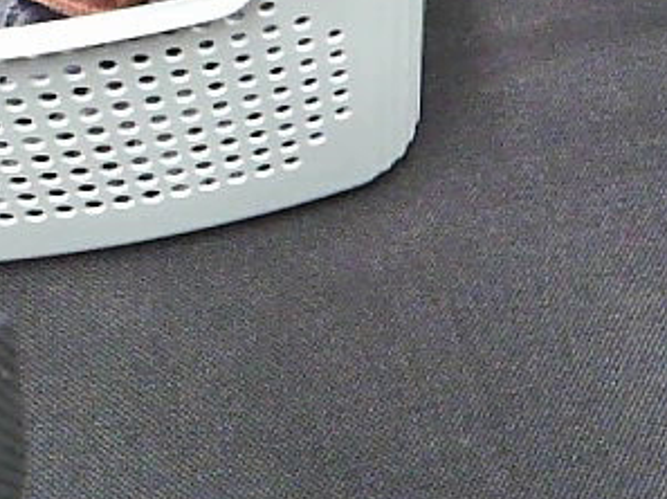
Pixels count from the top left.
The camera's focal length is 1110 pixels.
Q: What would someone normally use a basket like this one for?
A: It is normally used for storing or carrying household items.
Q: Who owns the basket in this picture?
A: I can't tell from the photo who owns the basket.
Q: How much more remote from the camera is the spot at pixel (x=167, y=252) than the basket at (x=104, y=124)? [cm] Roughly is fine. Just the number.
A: 6
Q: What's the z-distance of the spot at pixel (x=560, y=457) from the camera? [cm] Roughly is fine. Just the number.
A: 36
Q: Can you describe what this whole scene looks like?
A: A pale grey plastic basket with rows of small holes sits at the upper left on a dark grey, fabric-like surface. A bit of something reddish-brown and dark shows inside it at the top edge, and a dark shape pokes in at the left edge. The rest of the surface is empty.
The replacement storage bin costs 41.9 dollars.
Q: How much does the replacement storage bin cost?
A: The replacement storage bin costs 41.9 dollars.
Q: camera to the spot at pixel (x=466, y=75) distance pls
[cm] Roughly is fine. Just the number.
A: 45
